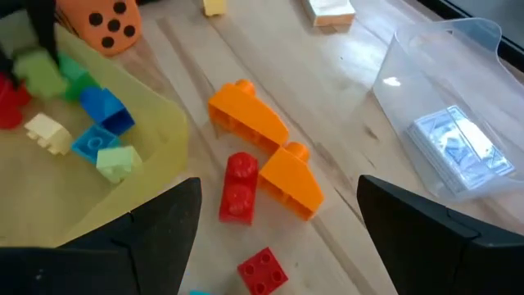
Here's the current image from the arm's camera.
<question>Camera's view: is leftward or rightward the way to push the orange die at [115, 20] so it ends up touching the red brick at [239, 187]?</question>
<answer>Rightward.</answer>
<question>From the wrist camera's view, if the gripper slides right, is it moving away from or toward the orange die at [115, 20]?</question>
<answer>Away from.</answer>
